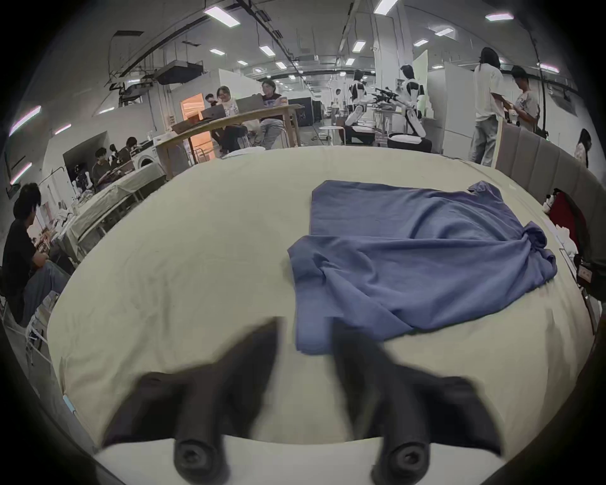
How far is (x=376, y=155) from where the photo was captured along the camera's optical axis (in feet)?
2.147

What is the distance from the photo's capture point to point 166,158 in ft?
5.295

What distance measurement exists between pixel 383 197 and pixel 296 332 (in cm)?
31.2

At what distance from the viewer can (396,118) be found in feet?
8.563

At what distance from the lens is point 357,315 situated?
6.30 inches

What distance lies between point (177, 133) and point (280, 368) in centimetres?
268.4

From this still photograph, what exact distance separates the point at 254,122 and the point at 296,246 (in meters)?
2.762

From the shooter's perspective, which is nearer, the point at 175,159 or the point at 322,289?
the point at 322,289

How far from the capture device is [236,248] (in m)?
0.273

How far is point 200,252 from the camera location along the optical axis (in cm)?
27.5

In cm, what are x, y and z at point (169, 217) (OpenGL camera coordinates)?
(-37.2, 7.1, -40.6)

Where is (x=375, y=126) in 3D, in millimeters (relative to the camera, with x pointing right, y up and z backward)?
(1550, 2499, -3144)

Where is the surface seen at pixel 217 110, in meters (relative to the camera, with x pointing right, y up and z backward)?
(-0.977, 1.510, -1.535)

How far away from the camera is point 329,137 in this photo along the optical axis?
3480 mm

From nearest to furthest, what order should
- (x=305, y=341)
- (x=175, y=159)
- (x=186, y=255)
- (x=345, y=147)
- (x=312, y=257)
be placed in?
1. (x=305, y=341)
2. (x=312, y=257)
3. (x=186, y=255)
4. (x=345, y=147)
5. (x=175, y=159)

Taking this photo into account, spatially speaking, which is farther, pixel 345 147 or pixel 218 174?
pixel 345 147

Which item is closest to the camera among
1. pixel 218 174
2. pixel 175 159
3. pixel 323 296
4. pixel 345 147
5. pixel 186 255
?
pixel 323 296

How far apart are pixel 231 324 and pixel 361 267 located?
6.44 inches

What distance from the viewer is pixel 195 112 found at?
16.217 feet

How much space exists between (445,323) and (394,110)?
12.717ft

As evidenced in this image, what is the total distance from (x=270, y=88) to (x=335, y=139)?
1.994m

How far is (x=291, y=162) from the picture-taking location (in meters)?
0.626
